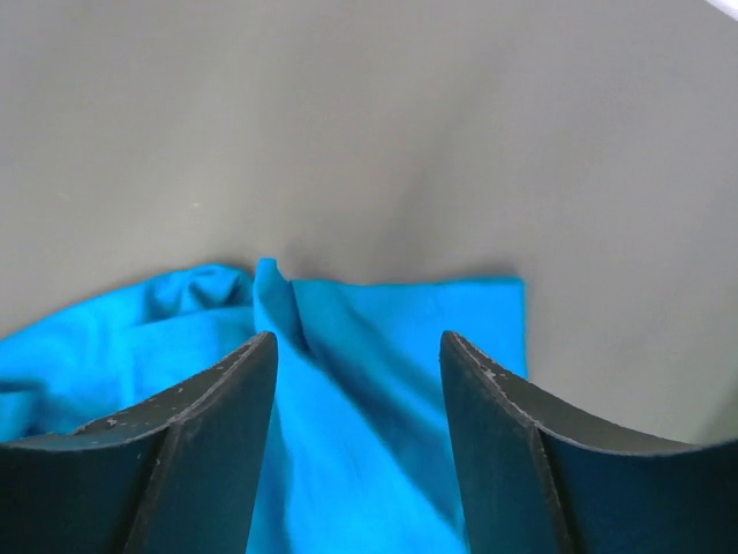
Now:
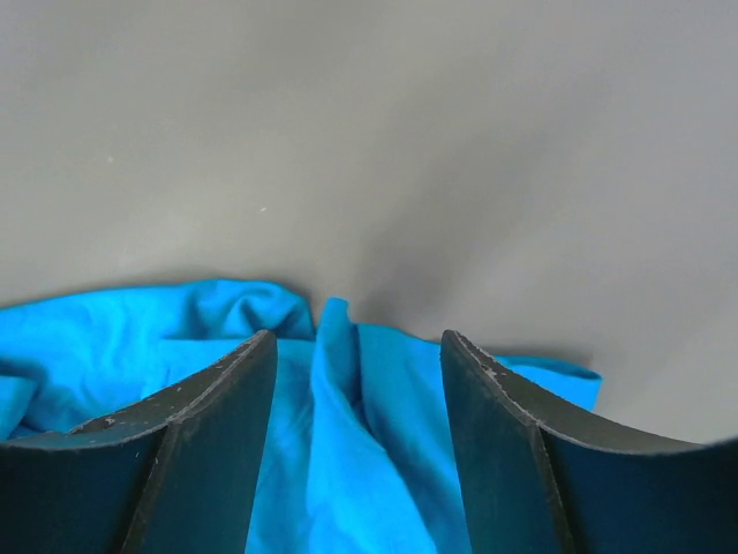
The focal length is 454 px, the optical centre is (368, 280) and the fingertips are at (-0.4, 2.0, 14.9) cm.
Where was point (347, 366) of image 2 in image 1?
[287, 315]
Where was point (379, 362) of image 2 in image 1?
[317, 307]
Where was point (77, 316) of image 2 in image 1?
[60, 330]
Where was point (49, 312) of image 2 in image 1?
[38, 332]
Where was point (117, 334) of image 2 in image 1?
[94, 337]
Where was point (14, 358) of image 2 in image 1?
[16, 377]
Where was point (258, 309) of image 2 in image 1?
[205, 287]
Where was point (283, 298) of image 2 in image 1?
[225, 274]
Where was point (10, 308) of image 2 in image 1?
[9, 337]
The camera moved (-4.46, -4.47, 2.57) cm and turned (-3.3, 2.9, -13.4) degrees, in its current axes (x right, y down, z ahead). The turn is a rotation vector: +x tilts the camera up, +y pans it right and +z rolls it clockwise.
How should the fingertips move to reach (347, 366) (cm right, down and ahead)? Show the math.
In image 1: (287, 315)
Lens distortion: small
Without the rotation = (287, 315) rotated by (3.3, -2.9, 13.4) degrees = (260, 267)
Parallax in y = 267 - 366 = -99 px
Pixels from centre = 267 - 280 = -13 px
Depth = (focal length * move down - pixels from centre * move ahead) / parallax = (454 * (-4.47) - (-13) * 2.57) / (-99) = (-2029.38 - (-33.41)) / (-99) = -1995.97 / (-99) = 20.2 cm
Right of the camera = (x - centre x) * depth / focal length = (347 - 368) * 20.2 / 454 = -0.9 cm
Down from the camera = (y - centre y) * depth / focal length = (366 - 280) * 20.2 / 454 = 3.8 cm
From the fingertips = (right, down, depth) - fingertips = (-0.9, 3.8, 20.2) - (-0.4, 2.0, 14.9) = (-0.5, 1.8, 5.3) cm
Would closing now pinch that exact spot? no
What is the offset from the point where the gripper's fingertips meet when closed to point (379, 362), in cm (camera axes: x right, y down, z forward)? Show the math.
In image 1: (317, 307)
Lens distortion: small
Without the rotation = (317, 307) rotated by (3.3, -2.9, 13.4) degrees = (292, 266)
Parallax in y = 266 - 362 = -96 px
Pixels from centre = 266 - 280 = -14 px
Depth = (focal length * move down - pixels from centre * move ahead) / parallax = (454 * (-4.47) - (-14) * 2.57) / (-96) = (-2029.38 - (-35.98)) / (-96) = -1993.4 / (-96) = 20.8 cm
Right of the camera = (x - centre x) * depth / focal length = (379 - 368) * 20.8 / 454 = 0.5 cm
Down from the camera = (y - centre y) * depth / focal length = (362 - 280) * 20.8 / 454 = 3.8 cm
From the fingertips = (right, down, depth) - fingertips = (0.5, 3.8, 20.8) - (-0.4, 2.0, 14.9) = (0.9, 1.8, 5.9) cm
Would closing now pinch that exact spot? no
